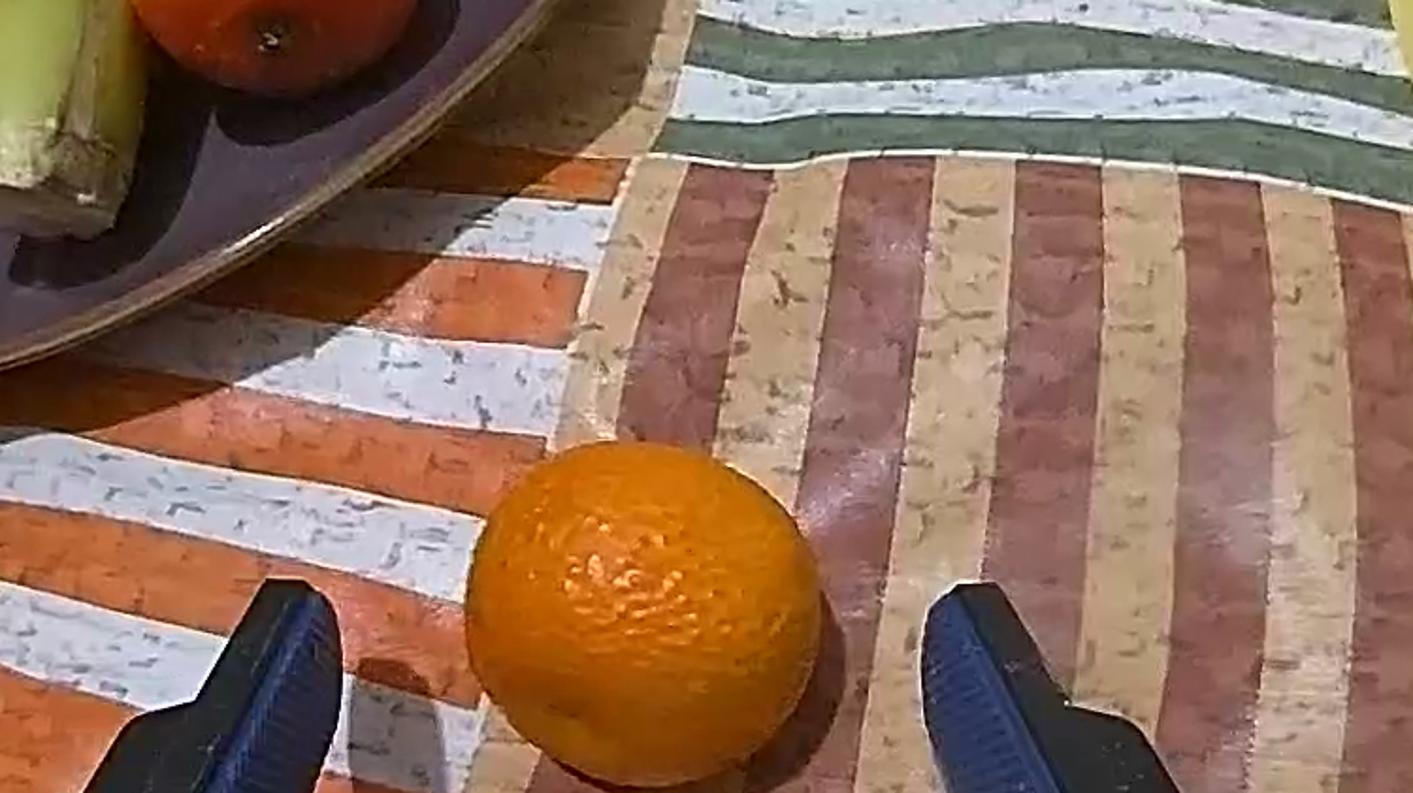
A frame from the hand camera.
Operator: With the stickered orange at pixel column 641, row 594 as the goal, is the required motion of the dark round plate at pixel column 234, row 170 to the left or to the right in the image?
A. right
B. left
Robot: A.
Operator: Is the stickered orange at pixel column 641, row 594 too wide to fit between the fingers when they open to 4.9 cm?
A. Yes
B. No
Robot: B.
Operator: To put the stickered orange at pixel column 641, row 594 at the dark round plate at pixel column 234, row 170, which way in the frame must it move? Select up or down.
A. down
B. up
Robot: B.
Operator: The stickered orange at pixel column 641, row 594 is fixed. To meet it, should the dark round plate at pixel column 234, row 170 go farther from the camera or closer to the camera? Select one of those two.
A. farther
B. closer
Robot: B.
